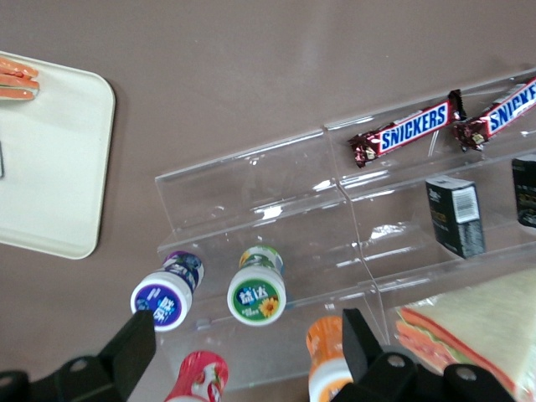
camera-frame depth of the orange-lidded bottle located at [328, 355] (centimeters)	26.8
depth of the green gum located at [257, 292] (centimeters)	30.0
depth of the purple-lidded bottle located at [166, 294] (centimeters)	30.2
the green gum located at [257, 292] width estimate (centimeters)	5.2
